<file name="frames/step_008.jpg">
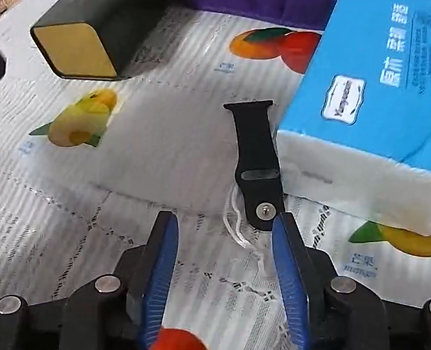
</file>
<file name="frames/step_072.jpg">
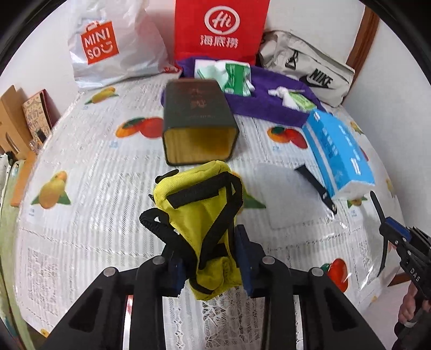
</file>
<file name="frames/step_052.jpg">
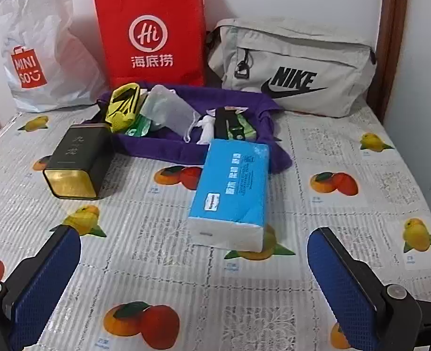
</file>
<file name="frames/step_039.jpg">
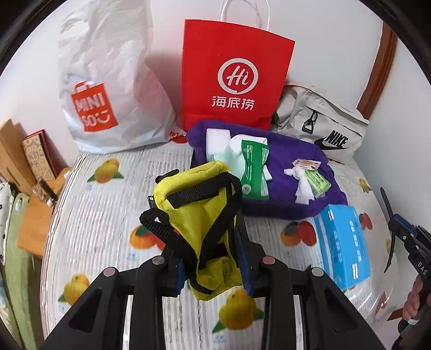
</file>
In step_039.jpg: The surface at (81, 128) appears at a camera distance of 238mm.
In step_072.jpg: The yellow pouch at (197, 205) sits 111mm from the camera.
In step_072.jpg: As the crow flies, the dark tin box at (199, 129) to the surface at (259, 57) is 428mm.
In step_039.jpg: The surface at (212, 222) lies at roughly 109mm from the camera.
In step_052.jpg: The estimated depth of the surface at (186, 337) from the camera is 273mm.
